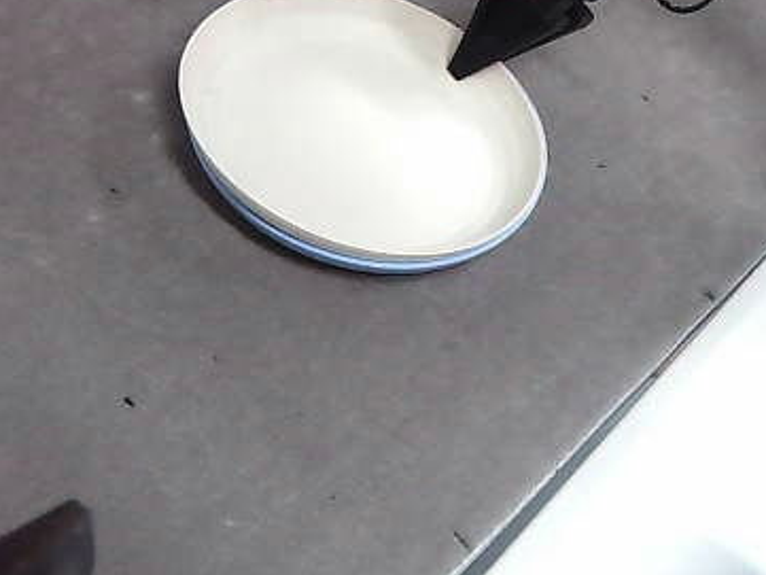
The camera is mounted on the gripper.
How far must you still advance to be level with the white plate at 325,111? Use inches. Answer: 17.4 in
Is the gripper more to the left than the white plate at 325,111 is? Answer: No
